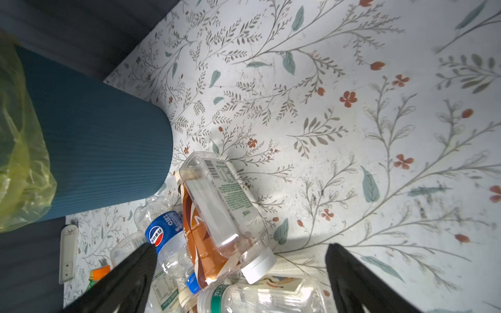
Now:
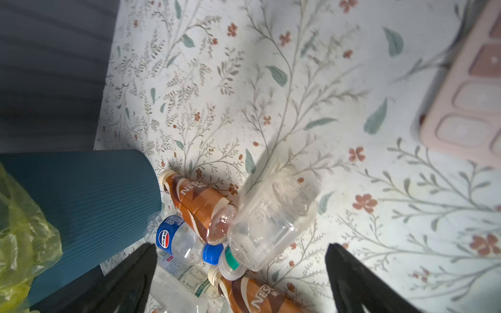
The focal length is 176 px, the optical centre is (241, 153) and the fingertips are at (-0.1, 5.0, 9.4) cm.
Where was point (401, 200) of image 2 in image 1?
out of view
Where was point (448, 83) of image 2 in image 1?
out of view
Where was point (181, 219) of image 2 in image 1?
[180, 225]
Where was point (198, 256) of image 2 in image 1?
[183, 275]
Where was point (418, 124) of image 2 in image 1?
out of view
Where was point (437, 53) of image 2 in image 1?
out of view
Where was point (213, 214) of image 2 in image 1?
[220, 273]
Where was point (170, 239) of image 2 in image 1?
[162, 240]
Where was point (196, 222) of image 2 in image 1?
[200, 264]
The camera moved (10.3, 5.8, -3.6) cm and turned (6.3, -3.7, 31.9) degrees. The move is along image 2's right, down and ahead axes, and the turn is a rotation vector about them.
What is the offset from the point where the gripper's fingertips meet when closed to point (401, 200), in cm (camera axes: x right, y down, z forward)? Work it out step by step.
Same point in image 1: out of view, so can't triangulate
Depth ≈ 15.9 cm
Right of the camera ≈ 14.5 cm
Down from the camera ≈ 4.1 cm
Offset = (right, down, depth) - fingertips = (14.5, 4.1, 15.9) - (-0.1, 5.0, 9.4) = (14.6, -0.9, 6.5) cm
Would the fingertips close on that exact spot? no
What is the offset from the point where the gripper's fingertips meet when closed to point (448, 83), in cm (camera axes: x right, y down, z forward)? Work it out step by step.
Same point in image 1: out of view, so can't triangulate
Depth ≈ 12.7 cm
Right of the camera ≈ 15.0 cm
Down from the camera ≈ -4.8 cm
Offset = (right, down, depth) - fingertips = (15.0, -4.8, 12.7) - (-0.1, 5.0, 9.4) = (15.1, -9.8, 3.3) cm
Would the fingertips close on that exact spot? no
